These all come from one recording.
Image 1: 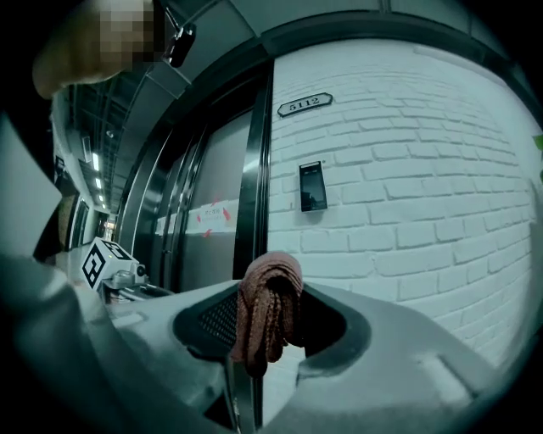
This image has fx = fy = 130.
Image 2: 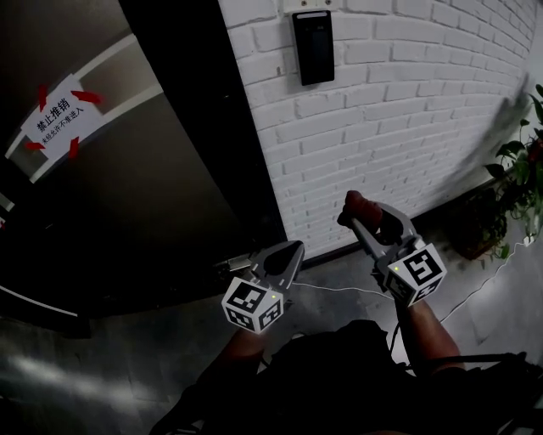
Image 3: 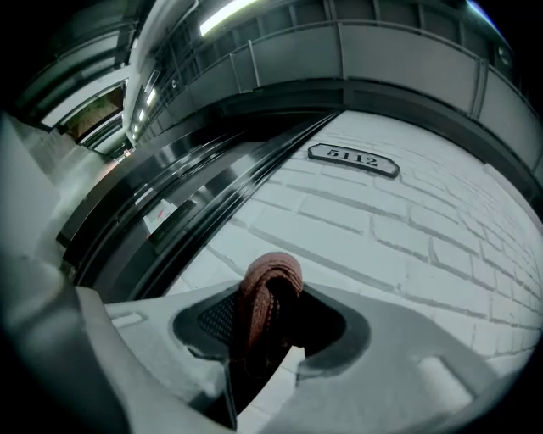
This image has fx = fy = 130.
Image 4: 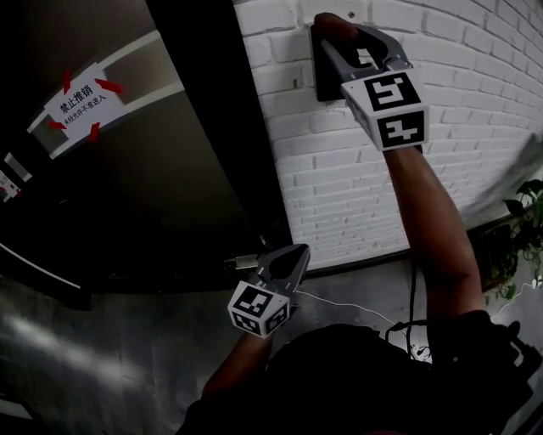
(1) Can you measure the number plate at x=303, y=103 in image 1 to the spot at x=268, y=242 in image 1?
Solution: Somewhere around 65.0 centimetres.
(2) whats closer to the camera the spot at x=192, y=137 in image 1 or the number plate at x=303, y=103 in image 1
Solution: The number plate at x=303, y=103 in image 1, I think.
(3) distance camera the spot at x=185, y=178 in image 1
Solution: 103.5 centimetres, roughly.
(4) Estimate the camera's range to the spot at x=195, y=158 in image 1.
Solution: The spot at x=195, y=158 in image 1 sits about 110.0 centimetres away.
